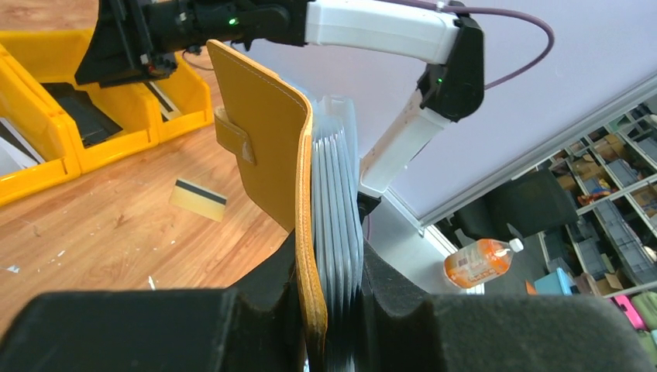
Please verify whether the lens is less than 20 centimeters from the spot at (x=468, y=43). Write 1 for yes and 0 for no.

0

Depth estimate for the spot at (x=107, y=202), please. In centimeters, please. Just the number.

44.1

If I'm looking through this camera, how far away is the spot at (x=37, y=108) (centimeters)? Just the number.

37.2

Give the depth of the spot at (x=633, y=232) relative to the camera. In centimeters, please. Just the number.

384.8

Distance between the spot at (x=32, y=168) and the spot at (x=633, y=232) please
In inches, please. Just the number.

204.4

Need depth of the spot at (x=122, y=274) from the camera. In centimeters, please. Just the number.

40.9

